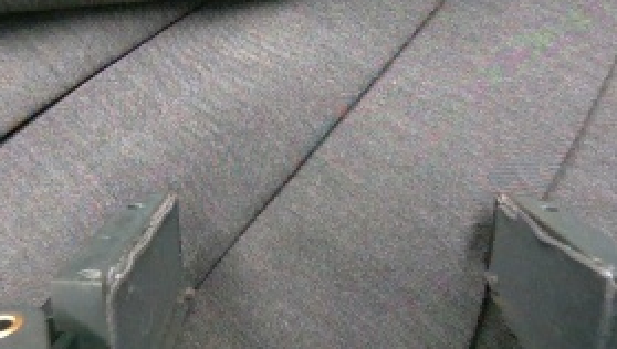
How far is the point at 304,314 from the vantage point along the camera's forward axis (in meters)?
0.089

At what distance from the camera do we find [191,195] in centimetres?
10.3

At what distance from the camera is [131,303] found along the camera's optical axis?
67mm

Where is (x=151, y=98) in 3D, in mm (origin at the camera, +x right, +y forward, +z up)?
(-41, 124, 20)

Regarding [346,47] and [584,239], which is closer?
[584,239]

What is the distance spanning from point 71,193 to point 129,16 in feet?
0.212

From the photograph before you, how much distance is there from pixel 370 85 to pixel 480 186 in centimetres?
4.0

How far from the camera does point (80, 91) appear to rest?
12.8 cm

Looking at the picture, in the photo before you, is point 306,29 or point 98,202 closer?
point 98,202

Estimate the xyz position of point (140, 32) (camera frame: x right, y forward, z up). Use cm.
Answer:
(-5.0, 14.1, 4.2)

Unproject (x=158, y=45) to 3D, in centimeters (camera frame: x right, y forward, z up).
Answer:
(-4.4, 13.9, 3.8)

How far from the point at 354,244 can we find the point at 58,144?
7.6 centimetres

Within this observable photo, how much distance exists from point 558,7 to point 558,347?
0.375 feet

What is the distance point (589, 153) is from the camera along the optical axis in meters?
0.121

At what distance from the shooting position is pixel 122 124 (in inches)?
4.66

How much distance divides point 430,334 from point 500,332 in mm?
13

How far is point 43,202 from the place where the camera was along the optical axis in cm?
10.3

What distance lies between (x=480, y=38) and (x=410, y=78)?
0.027m

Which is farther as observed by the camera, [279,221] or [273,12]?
[273,12]

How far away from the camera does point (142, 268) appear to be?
0.071 metres

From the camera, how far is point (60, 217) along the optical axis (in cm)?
10.1

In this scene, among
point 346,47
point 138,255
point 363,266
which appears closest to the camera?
point 138,255

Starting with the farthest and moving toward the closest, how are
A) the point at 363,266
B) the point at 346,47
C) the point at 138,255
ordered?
the point at 346,47 → the point at 363,266 → the point at 138,255
